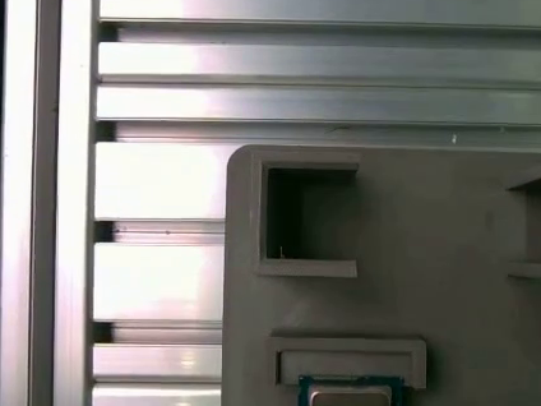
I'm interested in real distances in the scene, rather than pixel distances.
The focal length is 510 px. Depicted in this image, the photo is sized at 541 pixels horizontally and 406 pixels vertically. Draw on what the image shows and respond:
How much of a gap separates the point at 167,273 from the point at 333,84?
0.100 m

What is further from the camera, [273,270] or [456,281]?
[456,281]

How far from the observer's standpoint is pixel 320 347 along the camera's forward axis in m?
0.179

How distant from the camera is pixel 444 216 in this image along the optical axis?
0.618ft

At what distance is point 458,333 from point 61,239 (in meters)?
0.160

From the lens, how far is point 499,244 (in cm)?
18.6

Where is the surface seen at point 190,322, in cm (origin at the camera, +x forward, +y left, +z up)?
(20.1, 3.1, -4.7)

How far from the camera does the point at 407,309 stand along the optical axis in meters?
0.187

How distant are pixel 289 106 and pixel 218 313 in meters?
0.087

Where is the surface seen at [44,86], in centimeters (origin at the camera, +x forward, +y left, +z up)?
(21.4, 9.0, 4.6)

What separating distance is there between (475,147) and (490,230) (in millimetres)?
35

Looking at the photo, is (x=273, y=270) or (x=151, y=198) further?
(x=151, y=198)

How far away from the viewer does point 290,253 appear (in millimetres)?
189

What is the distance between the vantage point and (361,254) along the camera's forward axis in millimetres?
190

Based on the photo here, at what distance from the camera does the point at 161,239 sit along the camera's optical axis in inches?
8.14

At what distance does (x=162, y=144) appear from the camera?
20.7 centimetres

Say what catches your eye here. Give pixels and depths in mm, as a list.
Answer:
- grey plastic tray [477, 342]: 183 mm
